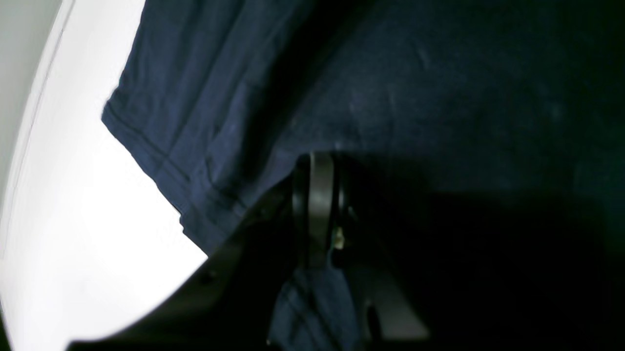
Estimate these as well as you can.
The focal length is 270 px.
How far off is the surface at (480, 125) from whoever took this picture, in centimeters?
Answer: The surface at (480, 125) sits about 10.3 cm away.
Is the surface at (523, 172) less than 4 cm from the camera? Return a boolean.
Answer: False
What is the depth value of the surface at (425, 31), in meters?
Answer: 0.110 m.
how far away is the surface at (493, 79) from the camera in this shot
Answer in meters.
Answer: Somewhere near 0.101 m.
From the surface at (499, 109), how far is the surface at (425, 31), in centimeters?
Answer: They're about 4.4 cm apart.
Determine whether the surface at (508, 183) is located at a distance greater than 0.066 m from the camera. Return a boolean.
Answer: True
